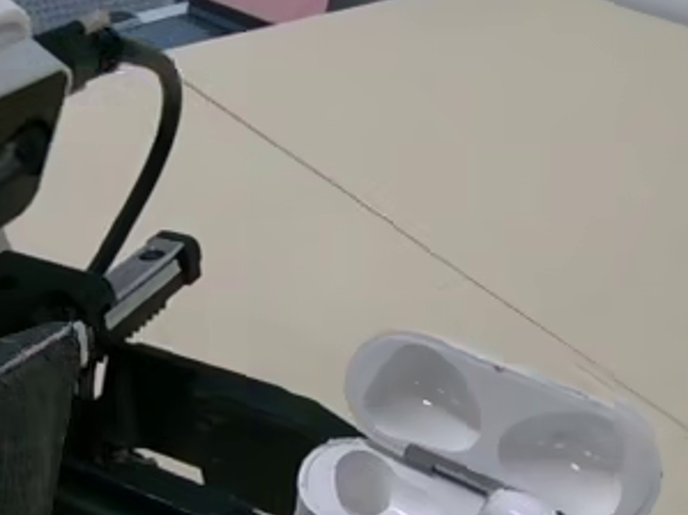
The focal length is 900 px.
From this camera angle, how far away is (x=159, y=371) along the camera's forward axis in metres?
0.178

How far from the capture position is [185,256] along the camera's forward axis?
0.641 ft

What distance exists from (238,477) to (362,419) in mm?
41

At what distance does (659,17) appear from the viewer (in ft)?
2.576

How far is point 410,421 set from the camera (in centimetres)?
13.9

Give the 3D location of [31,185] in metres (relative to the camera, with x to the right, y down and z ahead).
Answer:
(-0.058, -0.013, 0.165)

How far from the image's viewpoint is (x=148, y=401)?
0.180 meters

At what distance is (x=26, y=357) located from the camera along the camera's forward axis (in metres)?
0.084

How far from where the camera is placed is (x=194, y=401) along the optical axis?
0.171m

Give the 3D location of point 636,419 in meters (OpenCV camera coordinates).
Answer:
(0.041, 0.023, 0.127)

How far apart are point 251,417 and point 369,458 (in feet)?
0.113

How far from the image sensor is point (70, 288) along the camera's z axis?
0.551 ft

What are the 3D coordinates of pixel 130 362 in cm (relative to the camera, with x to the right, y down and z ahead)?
(-4.3, 2.1, 18.1)

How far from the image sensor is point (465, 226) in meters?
0.464
